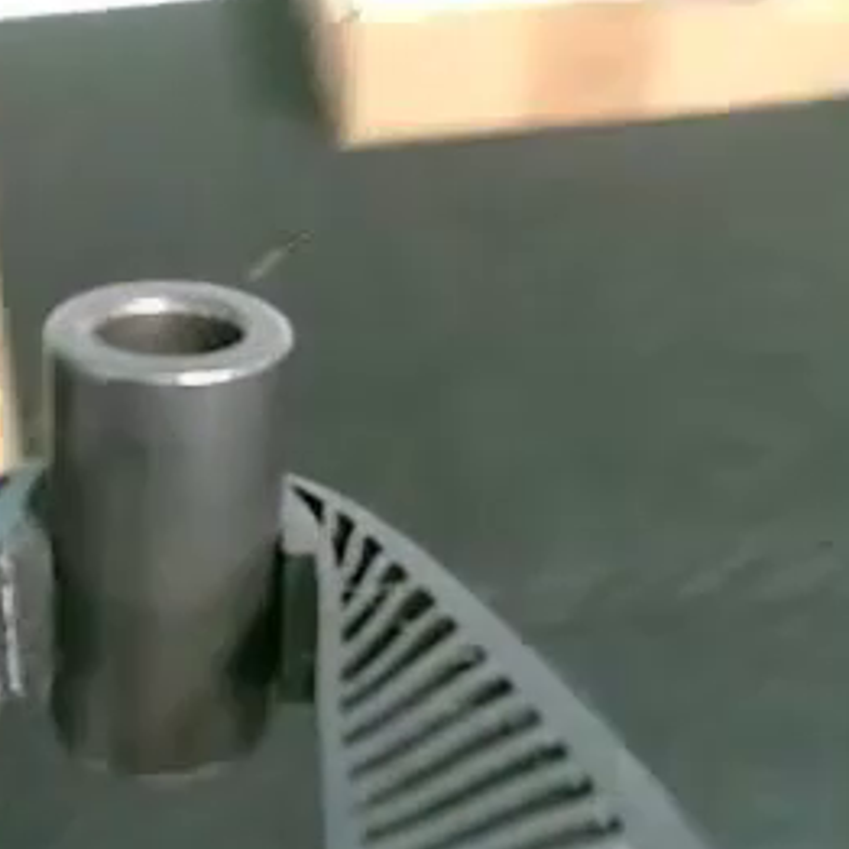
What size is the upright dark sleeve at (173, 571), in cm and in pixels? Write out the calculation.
True size ≈ 4.2 cm
Edges: (168, 283), (178, 772)
Size in pixels = √((178 − 168)² + (772 − 283)²) = 489 px
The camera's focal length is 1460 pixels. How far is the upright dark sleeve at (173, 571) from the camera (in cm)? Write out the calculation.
Depth = focal length × true size ÷ size in pixels = 1460 × 4.2 ÷ 489 = 12.5 cm
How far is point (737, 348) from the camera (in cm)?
41.7
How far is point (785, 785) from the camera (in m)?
0.318
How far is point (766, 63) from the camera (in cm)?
48.6
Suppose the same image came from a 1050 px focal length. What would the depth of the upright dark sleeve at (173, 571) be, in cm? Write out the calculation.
Depth = focal length × true size ÷ size in pixels = 1050 × 4.2 ÷ 489 = 9.0 cm
